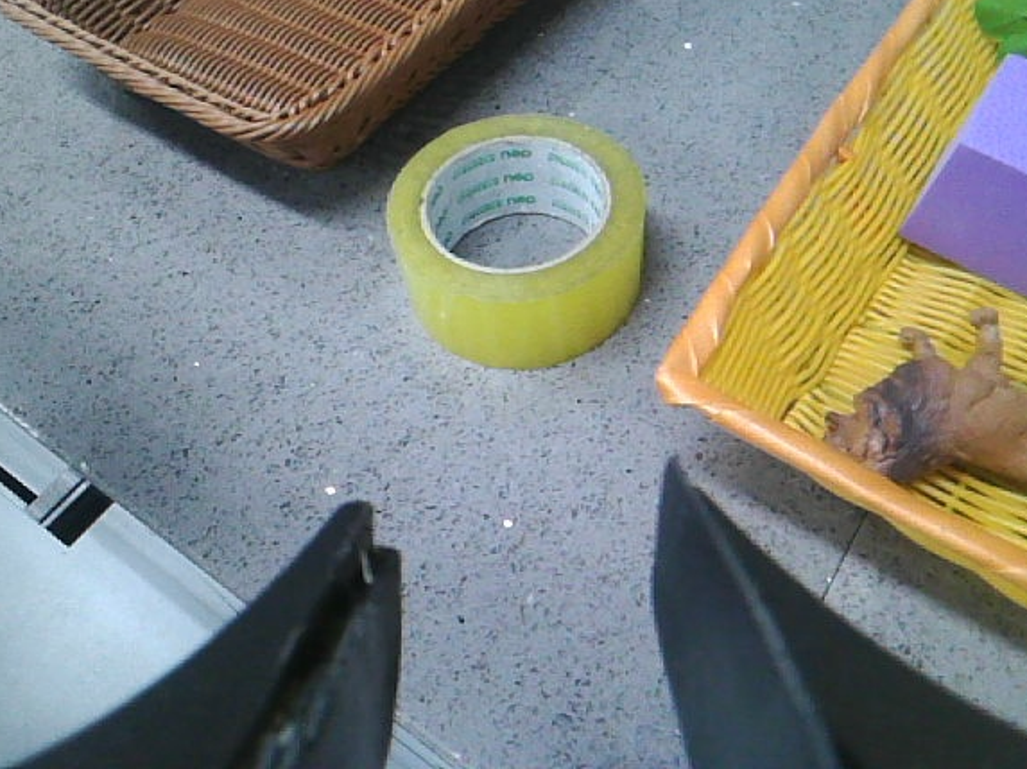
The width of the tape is 10.3 cm.
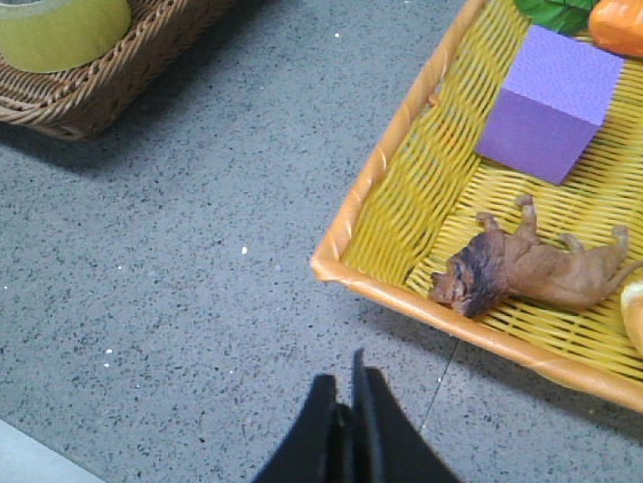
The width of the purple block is 5.7 cm.
